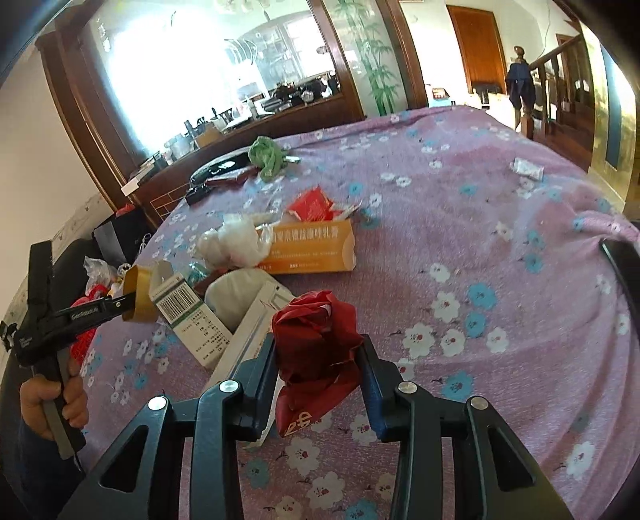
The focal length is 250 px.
how much farther is the table near (500, 224) compared to the point at (257, 343)
Answer: about 36 mm
how much farther is the point at (499, 123) compared to the point at (396, 386)
Answer: about 292 mm
how much farther is the point at (125, 239) compared to the point at (443, 119)
Answer: about 578 mm
how much farther is the point at (137, 140) compared to the red wrapper near (316, 332)
Answer: about 882 mm
Find out if the point at (406, 288) is farther than 110 mm from the camera
Answer yes or no.
Answer: yes
What's the as-the-crow-flies distance from the red wrapper near (316, 332) to the point at (125, 239)?
Answer: about 1375 mm
